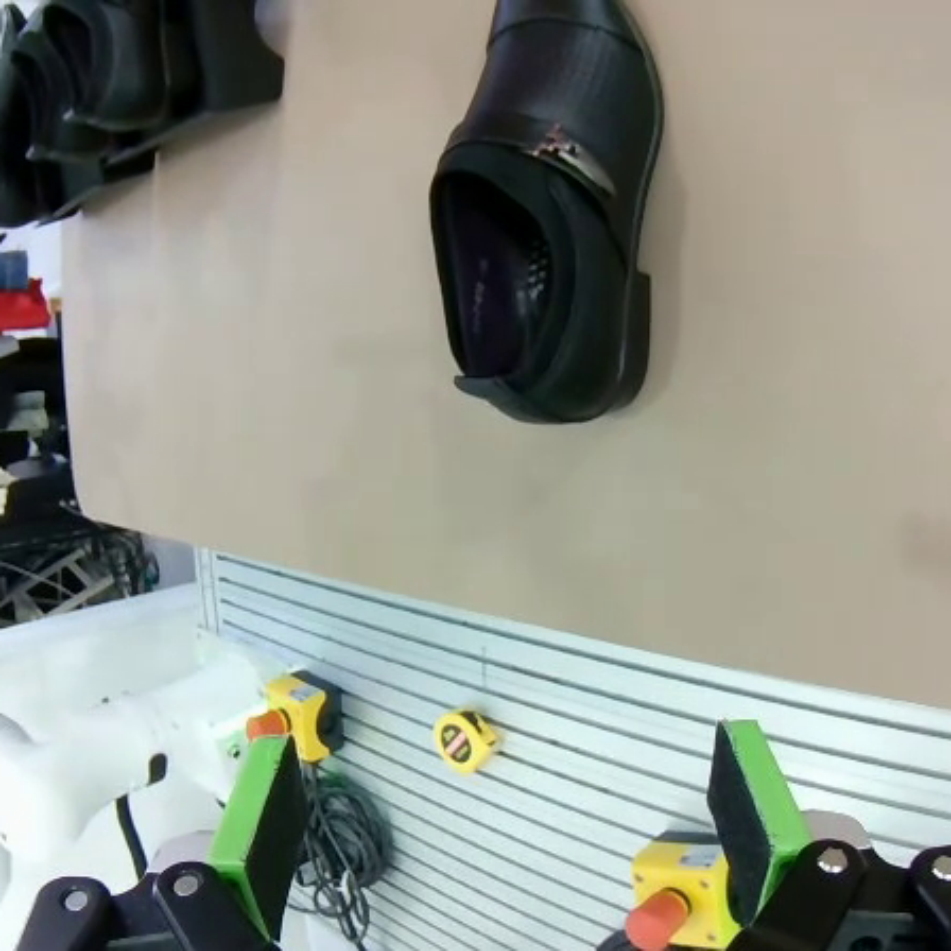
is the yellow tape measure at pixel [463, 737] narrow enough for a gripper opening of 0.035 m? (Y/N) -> N
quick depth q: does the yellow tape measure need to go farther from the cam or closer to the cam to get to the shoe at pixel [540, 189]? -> Closer
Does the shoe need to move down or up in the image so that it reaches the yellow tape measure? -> Down
